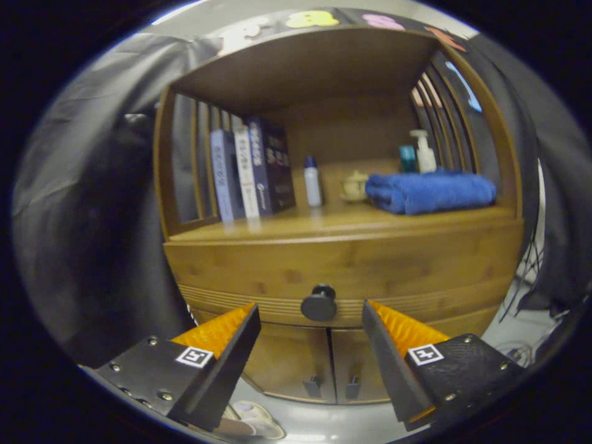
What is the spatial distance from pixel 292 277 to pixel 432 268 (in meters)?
0.160

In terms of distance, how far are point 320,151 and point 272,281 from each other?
43.4 centimetres

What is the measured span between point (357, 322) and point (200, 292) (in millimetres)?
240

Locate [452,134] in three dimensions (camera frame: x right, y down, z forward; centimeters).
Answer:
(29.9, -20.5, 27.2)

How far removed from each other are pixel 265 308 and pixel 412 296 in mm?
188

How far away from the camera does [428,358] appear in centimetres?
5.4

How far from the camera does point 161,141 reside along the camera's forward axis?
27.9 centimetres

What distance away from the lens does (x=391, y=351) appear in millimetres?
72

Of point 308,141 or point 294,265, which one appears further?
point 308,141

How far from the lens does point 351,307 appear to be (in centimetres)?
21.2

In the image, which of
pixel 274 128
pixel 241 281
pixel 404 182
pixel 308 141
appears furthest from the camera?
pixel 308 141

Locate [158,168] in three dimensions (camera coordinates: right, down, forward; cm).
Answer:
(-23.9, -10.8, 28.1)

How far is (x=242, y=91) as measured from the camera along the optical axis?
0.388 m

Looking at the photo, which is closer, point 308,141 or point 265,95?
point 265,95

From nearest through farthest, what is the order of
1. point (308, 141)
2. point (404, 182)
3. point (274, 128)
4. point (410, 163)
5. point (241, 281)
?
point (404, 182)
point (241, 281)
point (410, 163)
point (274, 128)
point (308, 141)

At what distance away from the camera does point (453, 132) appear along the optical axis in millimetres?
265

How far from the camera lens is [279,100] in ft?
1.566

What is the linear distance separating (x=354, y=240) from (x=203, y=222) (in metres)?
0.310

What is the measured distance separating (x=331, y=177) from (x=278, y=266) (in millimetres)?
383

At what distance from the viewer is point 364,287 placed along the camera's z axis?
20.4 centimetres

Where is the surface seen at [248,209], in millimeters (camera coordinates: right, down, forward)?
(-106, -33, 449)

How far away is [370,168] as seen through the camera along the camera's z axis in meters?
0.502

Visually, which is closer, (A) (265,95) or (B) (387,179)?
(B) (387,179)
